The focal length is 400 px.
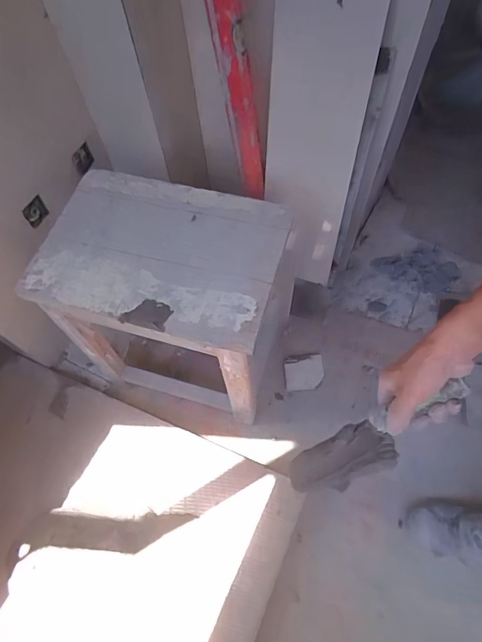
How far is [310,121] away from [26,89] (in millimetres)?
673

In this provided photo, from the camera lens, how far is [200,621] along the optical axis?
0.68 meters

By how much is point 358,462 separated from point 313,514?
0.34 m

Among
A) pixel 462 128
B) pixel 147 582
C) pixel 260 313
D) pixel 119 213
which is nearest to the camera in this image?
pixel 260 313

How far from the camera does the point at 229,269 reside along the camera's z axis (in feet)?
1.90

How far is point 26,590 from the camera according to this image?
0.71m

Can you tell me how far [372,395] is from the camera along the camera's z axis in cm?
89.6

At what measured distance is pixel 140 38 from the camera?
631 mm

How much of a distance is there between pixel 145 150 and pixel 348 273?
568mm

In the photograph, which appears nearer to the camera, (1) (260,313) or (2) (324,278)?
(1) (260,313)

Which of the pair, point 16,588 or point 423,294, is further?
point 423,294

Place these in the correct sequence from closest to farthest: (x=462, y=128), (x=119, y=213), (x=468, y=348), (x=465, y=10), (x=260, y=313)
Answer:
1. (x=468, y=348)
2. (x=260, y=313)
3. (x=119, y=213)
4. (x=465, y=10)
5. (x=462, y=128)

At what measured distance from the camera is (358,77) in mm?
921

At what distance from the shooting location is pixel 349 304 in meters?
1.01

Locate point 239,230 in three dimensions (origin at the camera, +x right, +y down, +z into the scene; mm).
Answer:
(-3, -136, 609)

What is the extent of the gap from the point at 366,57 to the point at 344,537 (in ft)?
3.23

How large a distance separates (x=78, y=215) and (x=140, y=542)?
57.9 cm

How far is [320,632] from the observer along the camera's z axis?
72.0cm

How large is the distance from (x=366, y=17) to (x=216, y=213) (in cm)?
47.2

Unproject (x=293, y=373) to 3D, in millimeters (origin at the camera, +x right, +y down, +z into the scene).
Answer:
(121, 121, 930)

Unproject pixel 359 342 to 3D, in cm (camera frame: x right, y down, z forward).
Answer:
(28.2, 5.0, 96.4)

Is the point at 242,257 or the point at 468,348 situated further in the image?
the point at 242,257

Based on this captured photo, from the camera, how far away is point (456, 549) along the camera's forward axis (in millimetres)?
733
